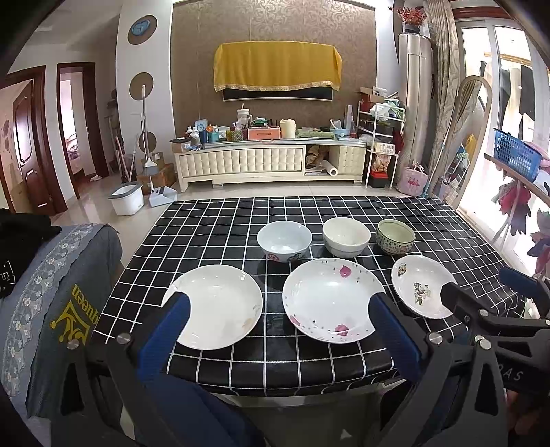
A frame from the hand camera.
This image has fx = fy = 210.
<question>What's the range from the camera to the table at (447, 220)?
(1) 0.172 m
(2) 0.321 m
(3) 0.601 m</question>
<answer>3</answer>
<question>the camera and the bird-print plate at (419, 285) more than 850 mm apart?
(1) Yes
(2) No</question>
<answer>2</answer>
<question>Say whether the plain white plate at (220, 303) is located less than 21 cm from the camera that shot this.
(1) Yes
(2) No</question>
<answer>2</answer>
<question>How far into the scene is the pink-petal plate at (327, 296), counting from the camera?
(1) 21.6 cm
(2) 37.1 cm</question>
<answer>2</answer>
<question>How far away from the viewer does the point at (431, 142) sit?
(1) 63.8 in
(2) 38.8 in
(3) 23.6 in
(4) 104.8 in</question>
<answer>1</answer>
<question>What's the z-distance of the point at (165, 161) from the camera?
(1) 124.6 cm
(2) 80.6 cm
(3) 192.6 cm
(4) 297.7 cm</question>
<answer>3</answer>
